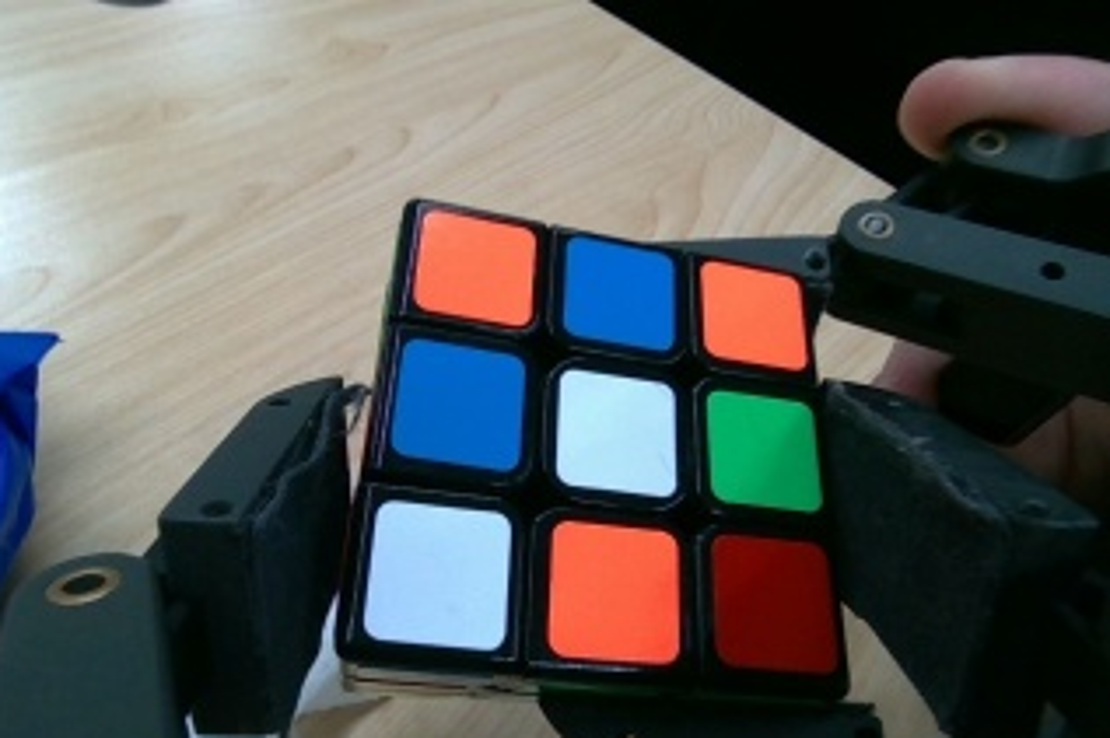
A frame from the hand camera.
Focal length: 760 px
Not the length, the width: how wide is the cube at (604, 463)? Use cm. Digits only.

5.3

